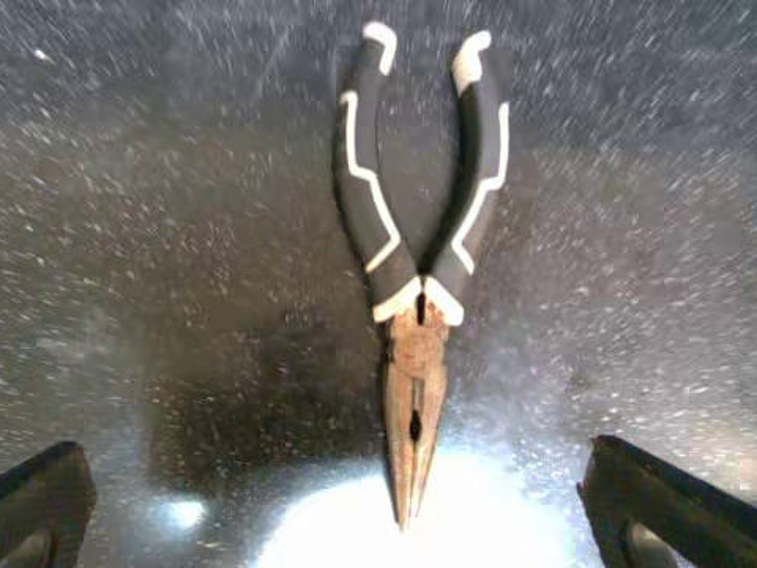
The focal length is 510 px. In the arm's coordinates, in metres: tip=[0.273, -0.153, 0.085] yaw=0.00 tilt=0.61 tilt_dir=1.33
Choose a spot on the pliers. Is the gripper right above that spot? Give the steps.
Pliers: pixel (415, 300)
Spot straight below the gripper: (302, 420)
Offset right in the image ≈ 0.034 m
Offset up in the image ≈ 0.040 m
Image right, in the arm's axes = (cos(yaw), sin(yaw)) = (cos(0.00), sin(0.00)) = (1.000, 0.000)
Image up, in the arm's axes = (-sin(yaw), cos(yaw)) = (0.000, 1.000)
Move = offset right · image right + offset up · image up = 0.034 · (1.000, 0.000) + 0.040 · (0.000, 1.000) = (0.034, 0.040) m
Goal = tip + move = (0.273, -0.153) + (0.034, 0.040) = (0.307, -0.113) m
Length of the move = √(0.034² + 0.040²) = 0.052 m
Lined up (within 0.02 m)? 0.052 ≥ 0.02, so no
